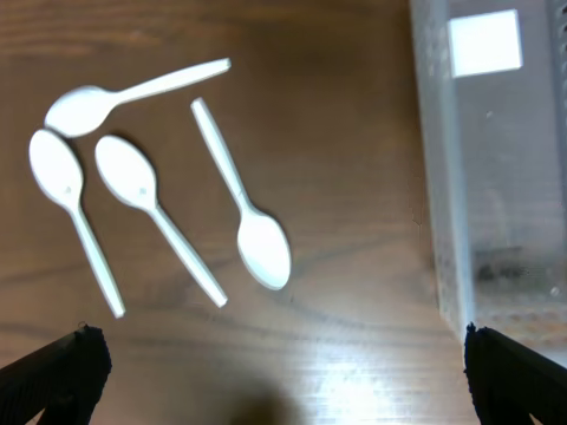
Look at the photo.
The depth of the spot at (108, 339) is 33 centimeters.
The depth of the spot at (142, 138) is 32 centimeters.
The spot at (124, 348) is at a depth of 33 centimeters.
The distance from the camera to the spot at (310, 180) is 32 centimeters.
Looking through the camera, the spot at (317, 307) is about 32 centimeters away.
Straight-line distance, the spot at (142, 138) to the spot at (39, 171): 9 centimeters.
